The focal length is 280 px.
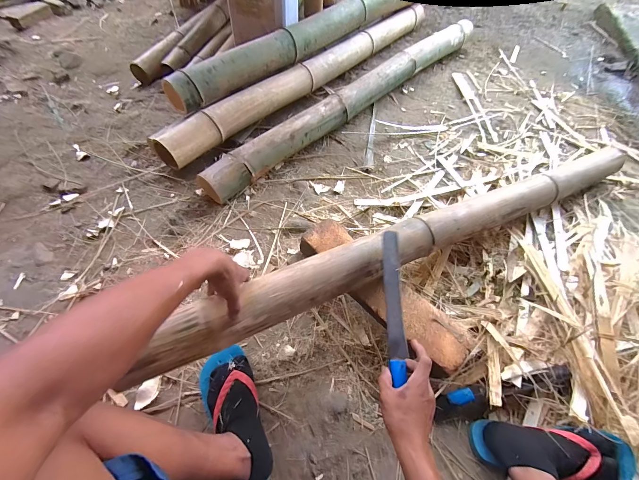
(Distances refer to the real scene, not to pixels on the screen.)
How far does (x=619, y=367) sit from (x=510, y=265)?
0.30 meters

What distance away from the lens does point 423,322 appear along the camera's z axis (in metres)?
0.62

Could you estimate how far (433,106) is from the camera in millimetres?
1261

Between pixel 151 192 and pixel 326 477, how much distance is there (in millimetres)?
898

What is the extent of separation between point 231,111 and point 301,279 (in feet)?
2.13

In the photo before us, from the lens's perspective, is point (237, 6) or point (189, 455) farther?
point (237, 6)

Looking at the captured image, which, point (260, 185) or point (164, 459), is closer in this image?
point (164, 459)

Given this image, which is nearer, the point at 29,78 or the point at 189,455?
the point at 189,455

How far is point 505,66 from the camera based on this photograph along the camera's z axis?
1.52m

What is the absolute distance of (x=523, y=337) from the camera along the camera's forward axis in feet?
2.16

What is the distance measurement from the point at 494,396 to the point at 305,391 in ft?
1.31

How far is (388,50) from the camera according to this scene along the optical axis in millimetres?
1466

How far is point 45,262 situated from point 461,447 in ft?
3.62

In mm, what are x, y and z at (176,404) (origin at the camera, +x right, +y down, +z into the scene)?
(-305, 351, 606)

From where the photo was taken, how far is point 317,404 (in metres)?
0.63

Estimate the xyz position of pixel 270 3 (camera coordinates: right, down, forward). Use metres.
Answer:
(-0.187, -0.898, 1.075)

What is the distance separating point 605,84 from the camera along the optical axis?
158.4 cm

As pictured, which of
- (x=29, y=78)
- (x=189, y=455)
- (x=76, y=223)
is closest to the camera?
(x=189, y=455)

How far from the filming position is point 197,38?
50.13 inches

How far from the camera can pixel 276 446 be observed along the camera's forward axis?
1.920 ft

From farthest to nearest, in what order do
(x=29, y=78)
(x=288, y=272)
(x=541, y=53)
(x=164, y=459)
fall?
(x=541, y=53)
(x=29, y=78)
(x=288, y=272)
(x=164, y=459)

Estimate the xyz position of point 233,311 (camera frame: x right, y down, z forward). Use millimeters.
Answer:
(-142, 117, 468)

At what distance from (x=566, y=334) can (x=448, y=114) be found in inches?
37.85
